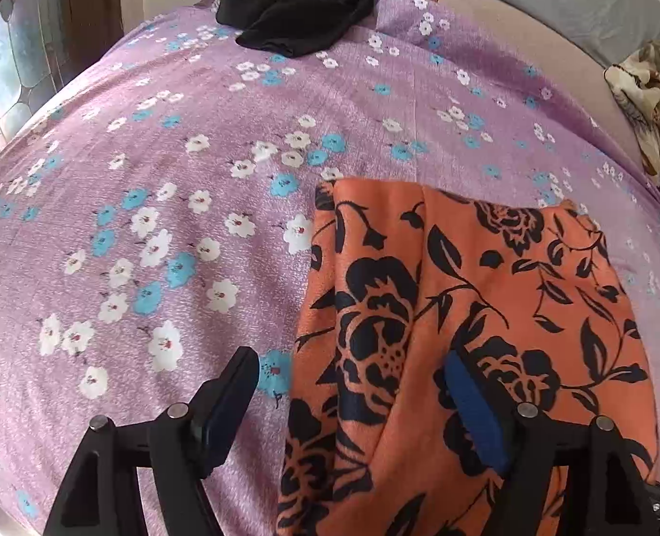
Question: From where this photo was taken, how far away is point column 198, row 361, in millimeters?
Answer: Approximately 134 millimeters.

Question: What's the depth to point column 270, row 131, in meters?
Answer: Approximately 0.243 meters.

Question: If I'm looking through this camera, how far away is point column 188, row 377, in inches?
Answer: Approximately 5.1 inches.

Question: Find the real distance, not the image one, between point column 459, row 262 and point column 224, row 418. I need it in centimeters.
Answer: Approximately 12.3 centimeters.

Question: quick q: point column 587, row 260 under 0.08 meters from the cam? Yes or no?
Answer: No.

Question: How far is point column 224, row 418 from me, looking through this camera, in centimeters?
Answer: Approximately 7.5 centimeters.

